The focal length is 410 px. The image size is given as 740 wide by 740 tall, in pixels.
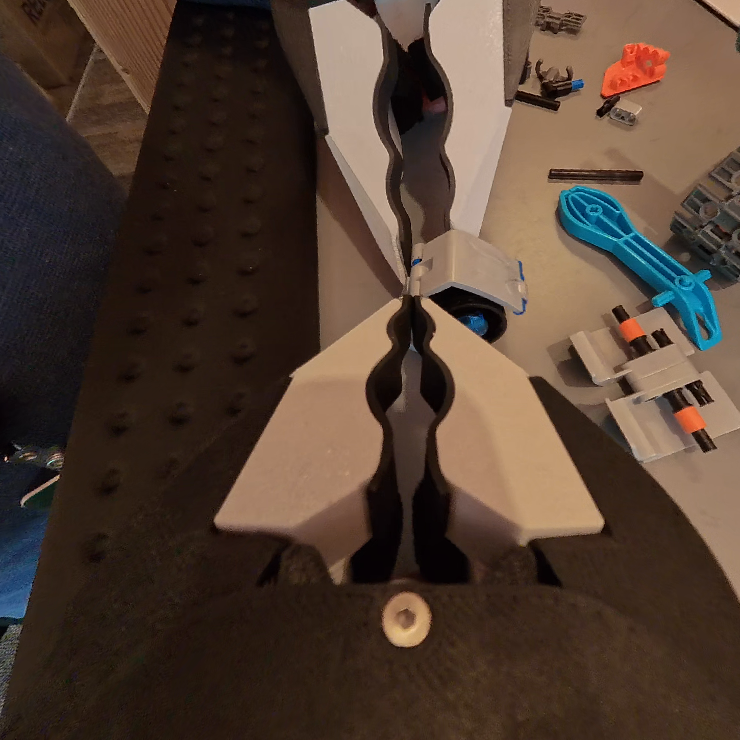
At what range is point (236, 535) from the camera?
0.068 m

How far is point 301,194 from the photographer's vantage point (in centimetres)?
21.3

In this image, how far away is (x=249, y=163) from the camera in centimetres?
21.6

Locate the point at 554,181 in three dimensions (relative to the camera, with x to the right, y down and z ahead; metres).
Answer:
(0.100, -0.102, 0.204)

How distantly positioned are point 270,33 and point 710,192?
0.900ft

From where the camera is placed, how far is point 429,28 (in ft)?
0.422

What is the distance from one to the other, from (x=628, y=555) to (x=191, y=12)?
39.5cm

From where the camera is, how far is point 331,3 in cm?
13.3

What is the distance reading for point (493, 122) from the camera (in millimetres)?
133

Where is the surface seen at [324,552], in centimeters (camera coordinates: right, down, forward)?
(-0.7, 3.0, 7.2)

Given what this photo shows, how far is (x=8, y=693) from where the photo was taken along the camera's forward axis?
0.478 ft

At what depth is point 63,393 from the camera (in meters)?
0.221

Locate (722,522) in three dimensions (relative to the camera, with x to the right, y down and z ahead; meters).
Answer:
(0.125, 0.054, 0.138)

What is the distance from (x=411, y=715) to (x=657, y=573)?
3.9 cm

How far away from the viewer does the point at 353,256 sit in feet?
0.682
